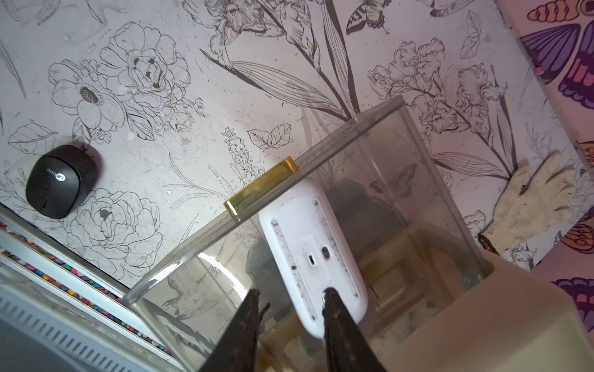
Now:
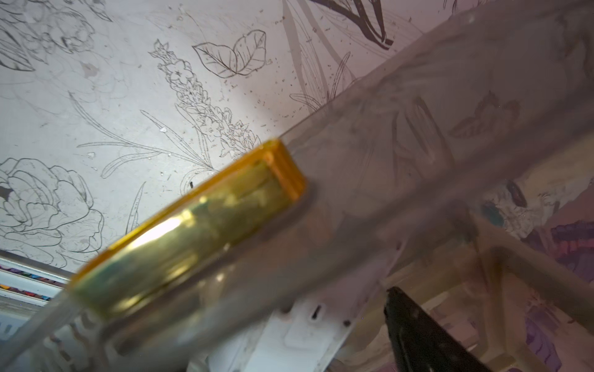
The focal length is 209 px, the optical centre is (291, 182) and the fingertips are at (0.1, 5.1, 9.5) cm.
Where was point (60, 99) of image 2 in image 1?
[163, 156]
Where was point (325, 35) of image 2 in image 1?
[327, 127]
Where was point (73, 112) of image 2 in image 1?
[167, 164]
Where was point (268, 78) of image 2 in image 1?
[290, 150]
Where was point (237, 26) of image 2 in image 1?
[274, 121]
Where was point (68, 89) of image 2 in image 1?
[169, 151]
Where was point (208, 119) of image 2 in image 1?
[249, 173]
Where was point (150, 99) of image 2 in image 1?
[215, 159]
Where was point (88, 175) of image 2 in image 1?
[163, 206]
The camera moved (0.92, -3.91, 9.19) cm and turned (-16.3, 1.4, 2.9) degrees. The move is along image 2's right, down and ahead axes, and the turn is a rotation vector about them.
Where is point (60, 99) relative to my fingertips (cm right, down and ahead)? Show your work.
In image 1: (163, 156)
Lens distortion: small
With the camera's turn undone = (163, 156) rotated by (16.3, -1.4, -2.9) degrees = (143, 98)
Disparity in x = 143 − 60 = 83 px
Pixels from centre = 143 − 291 = -148 px
Depth = (focal length × move right − pixels from centre × move ahead) / disparity = (209 × 0.92 − (-148) × 9.19) / 83 = (192.28 − (-1360.12)) / 83 = 1552.4 / 83 = 18.7 cm
Right of the camera ≈ -20.8 cm
Down from the camera ≈ -6.9 cm
Offset = (right, down, depth) − fingertips = (-20.8, -6.9, 18.7) − (0.1, 5.1, 9.5) = (-20.9, -12.0, 9.2) cm
Would the fingertips close on that exact spot? no
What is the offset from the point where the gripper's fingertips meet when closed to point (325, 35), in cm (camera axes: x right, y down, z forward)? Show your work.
In image 1: (327, 127)
Lens distortion: small, but non-square pixels can throw off triangulation
Depth by eye ≈ 20.3 cm
Right of the camera ≈ 3.3 cm
Down from the camera ≈ -13.3 cm
Offset = (right, down, depth) − fingertips = (3.3, -13.3, 20.3) − (0.1, 5.1, 9.5) = (3.2, -18.4, 10.8) cm
Would the fingertips close on that exact spot? no
